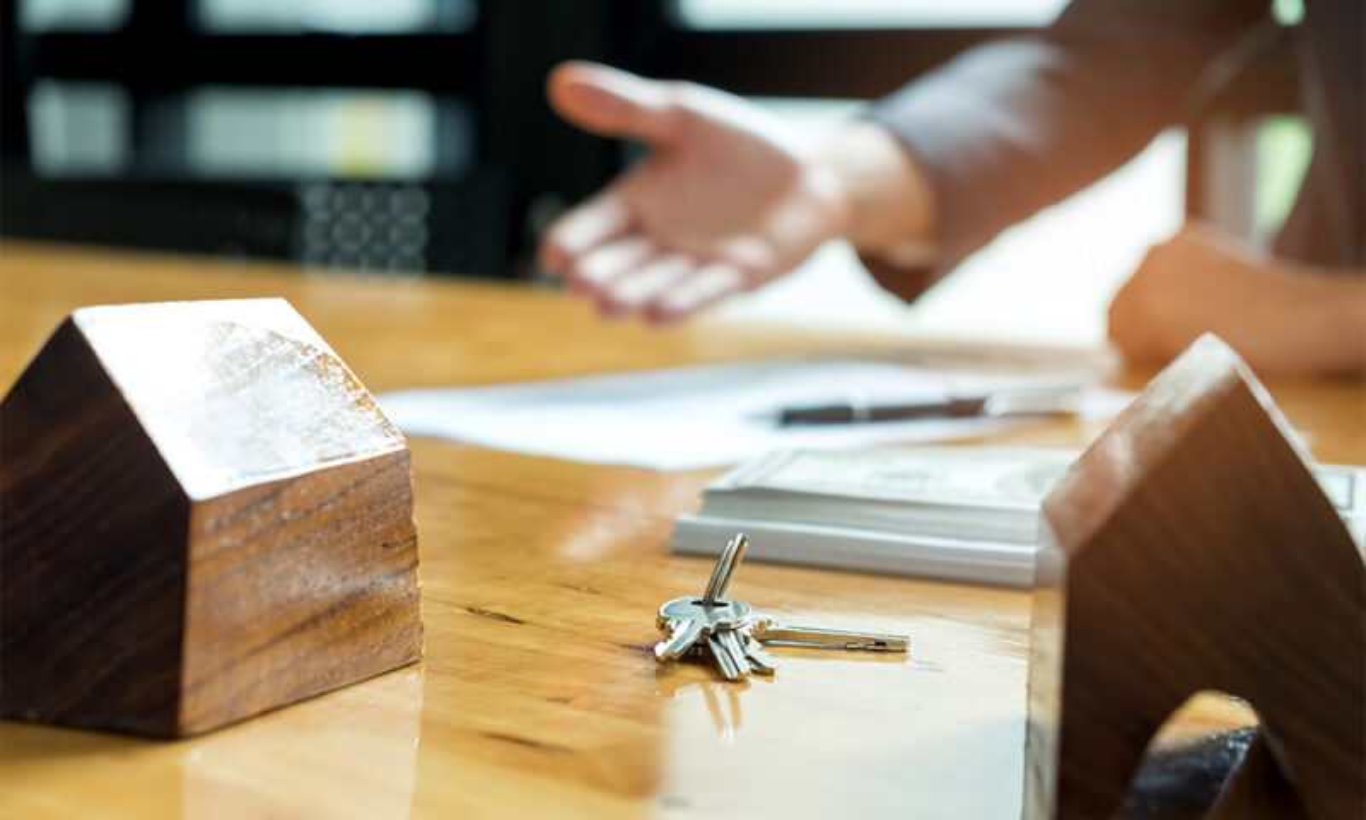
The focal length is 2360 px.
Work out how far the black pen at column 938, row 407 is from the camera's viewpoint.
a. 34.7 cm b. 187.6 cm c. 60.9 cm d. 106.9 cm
d.
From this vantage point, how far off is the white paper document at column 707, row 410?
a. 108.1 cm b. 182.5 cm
a.
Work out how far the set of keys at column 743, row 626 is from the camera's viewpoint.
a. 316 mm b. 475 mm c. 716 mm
c.
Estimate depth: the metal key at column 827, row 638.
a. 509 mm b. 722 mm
b.
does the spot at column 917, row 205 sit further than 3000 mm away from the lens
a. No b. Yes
a.
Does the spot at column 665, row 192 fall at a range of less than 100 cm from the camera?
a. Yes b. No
b.
